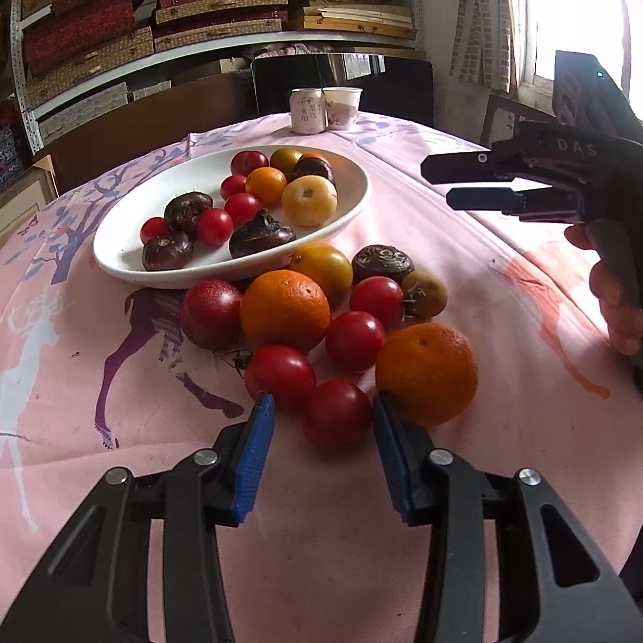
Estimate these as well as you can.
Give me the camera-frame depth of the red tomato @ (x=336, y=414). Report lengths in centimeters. 11.4 centimeters
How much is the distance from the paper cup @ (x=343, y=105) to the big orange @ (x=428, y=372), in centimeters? 54.0 centimeters
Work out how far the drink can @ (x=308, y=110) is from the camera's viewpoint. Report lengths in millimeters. 444 millimeters
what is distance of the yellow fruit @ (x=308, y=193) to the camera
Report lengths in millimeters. 216 millimeters
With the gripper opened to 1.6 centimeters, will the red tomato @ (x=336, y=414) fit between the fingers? No
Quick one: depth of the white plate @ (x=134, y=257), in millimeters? 222 millimeters
